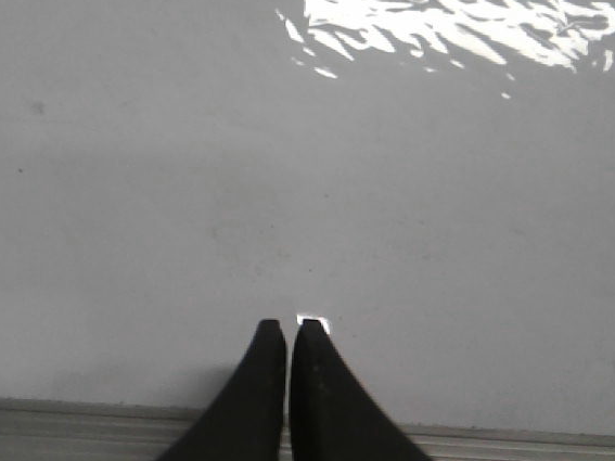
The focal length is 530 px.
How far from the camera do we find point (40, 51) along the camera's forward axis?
14.9cm

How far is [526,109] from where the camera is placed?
16.1 centimetres

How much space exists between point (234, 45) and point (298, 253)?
63 mm

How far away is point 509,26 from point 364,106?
51 mm

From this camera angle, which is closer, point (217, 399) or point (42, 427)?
point (217, 399)

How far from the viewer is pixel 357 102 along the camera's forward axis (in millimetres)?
155

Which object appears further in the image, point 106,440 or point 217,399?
point 106,440

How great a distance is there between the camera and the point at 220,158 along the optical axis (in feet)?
0.498

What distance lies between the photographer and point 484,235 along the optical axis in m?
0.158

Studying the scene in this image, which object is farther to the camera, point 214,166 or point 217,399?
point 214,166

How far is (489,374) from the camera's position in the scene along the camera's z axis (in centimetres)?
15.7

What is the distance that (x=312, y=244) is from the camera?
0.153 meters

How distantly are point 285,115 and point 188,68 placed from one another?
3.1 cm

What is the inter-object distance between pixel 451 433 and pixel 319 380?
0.084 m

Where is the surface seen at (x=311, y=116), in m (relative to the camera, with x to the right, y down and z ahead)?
(0.001, -0.033, 0.154)

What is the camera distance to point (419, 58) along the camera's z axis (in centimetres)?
15.8

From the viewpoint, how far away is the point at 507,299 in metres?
0.159

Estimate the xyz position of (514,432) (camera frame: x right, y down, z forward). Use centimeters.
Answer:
(5.8, 5.7, 15.6)

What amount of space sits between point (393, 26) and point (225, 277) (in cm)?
8.8

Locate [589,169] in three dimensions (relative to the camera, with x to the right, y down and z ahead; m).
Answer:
(0.084, -0.018, 0.163)

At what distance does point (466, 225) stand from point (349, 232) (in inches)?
1.35
